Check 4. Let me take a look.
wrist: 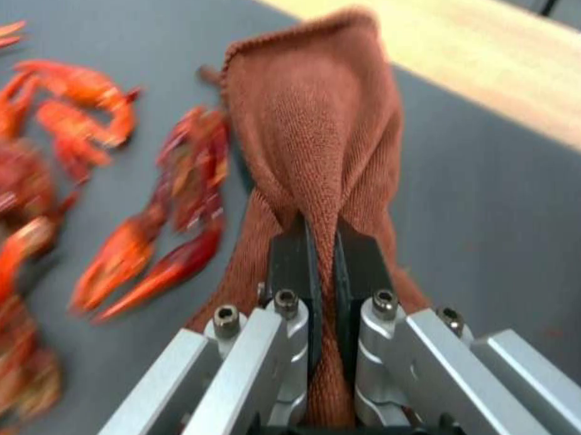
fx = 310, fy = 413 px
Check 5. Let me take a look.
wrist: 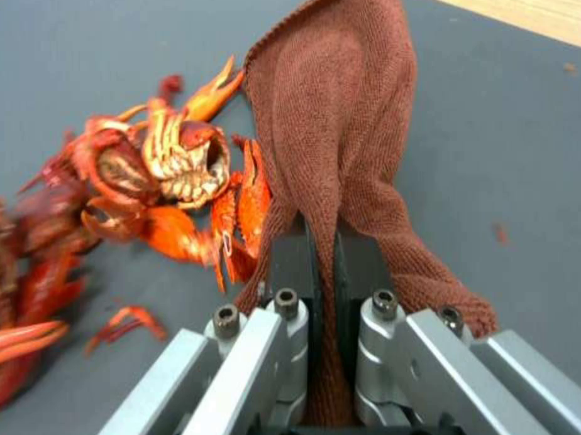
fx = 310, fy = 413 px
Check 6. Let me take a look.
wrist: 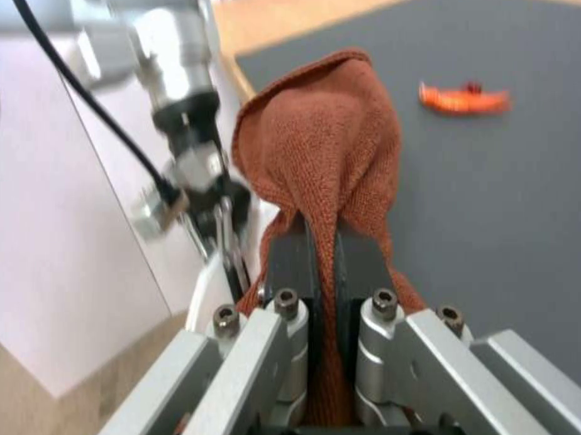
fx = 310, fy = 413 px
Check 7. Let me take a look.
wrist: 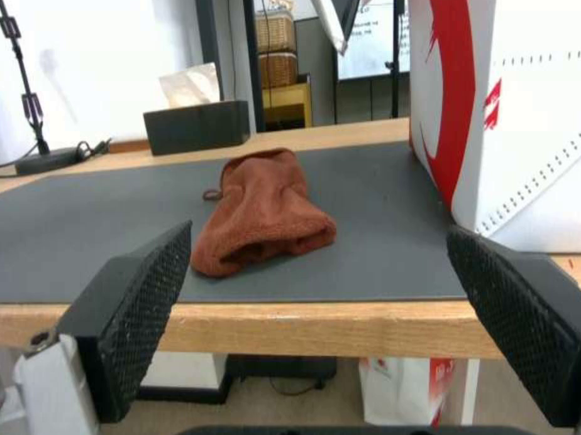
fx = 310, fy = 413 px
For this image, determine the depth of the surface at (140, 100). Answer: 92.4 cm
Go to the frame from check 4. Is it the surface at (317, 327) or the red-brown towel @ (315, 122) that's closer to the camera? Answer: the surface at (317, 327)
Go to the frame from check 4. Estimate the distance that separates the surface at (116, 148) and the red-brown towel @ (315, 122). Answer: 12.9 cm
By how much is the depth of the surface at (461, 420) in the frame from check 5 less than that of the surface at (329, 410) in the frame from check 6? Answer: 3.9 cm
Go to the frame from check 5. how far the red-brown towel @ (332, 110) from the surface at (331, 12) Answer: 6.1 cm
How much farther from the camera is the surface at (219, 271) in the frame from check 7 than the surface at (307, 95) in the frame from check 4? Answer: 8.6 cm
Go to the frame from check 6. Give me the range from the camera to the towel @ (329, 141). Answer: 13.8 cm
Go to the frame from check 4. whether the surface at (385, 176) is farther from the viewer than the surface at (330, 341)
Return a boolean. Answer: true
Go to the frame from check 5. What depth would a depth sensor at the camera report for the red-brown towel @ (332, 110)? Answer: 14.8 cm
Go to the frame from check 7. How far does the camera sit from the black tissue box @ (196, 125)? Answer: 74.8 cm
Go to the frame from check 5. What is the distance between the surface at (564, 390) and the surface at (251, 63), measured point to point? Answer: 18.0 cm
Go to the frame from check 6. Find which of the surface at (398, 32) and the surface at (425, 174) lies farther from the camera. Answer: the surface at (398, 32)
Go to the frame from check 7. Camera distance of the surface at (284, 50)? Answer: 245.7 cm
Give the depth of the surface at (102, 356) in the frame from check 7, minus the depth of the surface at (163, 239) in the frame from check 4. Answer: -9.0 cm
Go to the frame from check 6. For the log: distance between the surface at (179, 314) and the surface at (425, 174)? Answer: 109.7 cm
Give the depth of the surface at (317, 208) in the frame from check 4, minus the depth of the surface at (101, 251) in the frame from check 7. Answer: -18.9 cm
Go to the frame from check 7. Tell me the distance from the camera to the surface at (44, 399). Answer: 6.1 cm
